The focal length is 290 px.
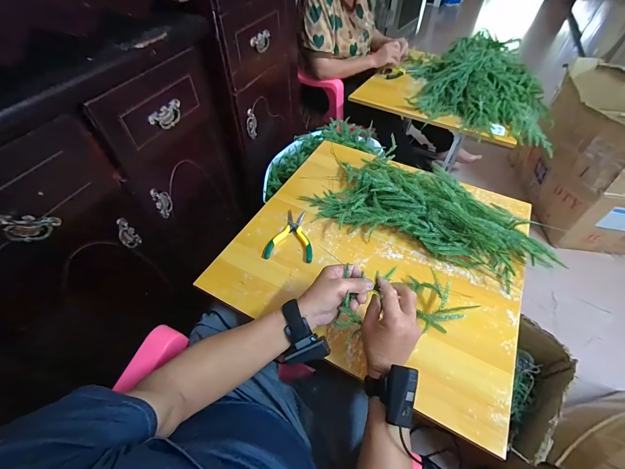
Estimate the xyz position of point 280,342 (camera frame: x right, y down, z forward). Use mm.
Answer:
(-48, 162, 436)

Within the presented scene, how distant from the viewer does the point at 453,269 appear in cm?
62.0

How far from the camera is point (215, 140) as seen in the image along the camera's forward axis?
799 mm

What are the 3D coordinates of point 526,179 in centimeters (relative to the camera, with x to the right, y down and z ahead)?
(108.8, -27.8, 147.1)

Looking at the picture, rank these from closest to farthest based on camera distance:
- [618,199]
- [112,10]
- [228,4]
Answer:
[112,10], [228,4], [618,199]

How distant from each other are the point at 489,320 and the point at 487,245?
14.6cm

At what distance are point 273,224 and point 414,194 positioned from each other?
335 mm

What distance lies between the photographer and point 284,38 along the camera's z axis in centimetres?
85.4

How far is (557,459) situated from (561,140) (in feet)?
3.630

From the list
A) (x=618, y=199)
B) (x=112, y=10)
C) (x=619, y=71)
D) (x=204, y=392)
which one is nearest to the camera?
(x=204, y=392)

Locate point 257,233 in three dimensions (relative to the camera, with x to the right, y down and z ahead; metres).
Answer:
(-0.129, -0.002, 0.683)

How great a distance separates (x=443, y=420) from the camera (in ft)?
1.509

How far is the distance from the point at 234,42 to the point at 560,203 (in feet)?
4.390

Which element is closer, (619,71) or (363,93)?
(363,93)

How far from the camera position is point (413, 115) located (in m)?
1.019

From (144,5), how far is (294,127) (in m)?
0.649

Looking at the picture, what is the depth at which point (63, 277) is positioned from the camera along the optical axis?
0.564 metres

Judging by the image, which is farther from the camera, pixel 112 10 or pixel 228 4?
pixel 228 4

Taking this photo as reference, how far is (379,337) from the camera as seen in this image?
16.91 inches

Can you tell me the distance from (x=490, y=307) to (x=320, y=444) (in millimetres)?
405

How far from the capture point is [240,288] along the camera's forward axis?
0.601 meters

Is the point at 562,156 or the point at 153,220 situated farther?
the point at 562,156

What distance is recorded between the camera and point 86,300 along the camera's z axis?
62.3cm
